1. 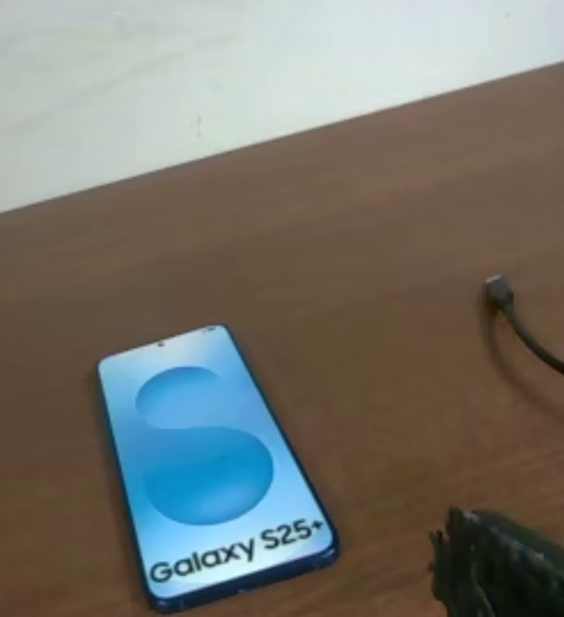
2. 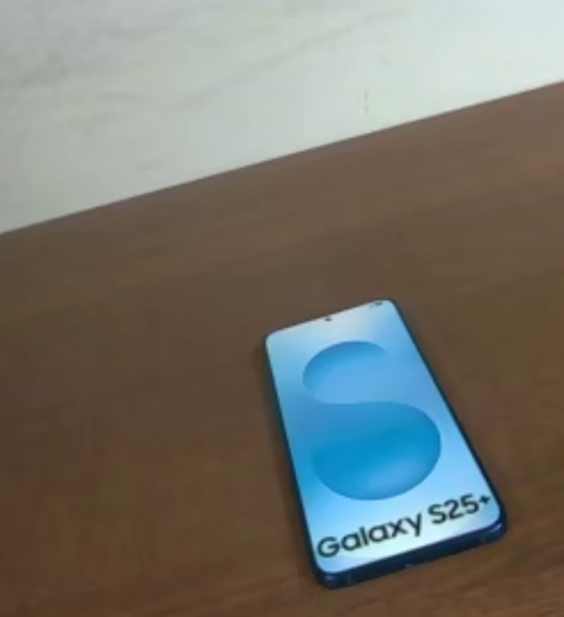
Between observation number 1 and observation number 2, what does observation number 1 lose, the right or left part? left
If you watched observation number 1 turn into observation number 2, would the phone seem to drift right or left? right
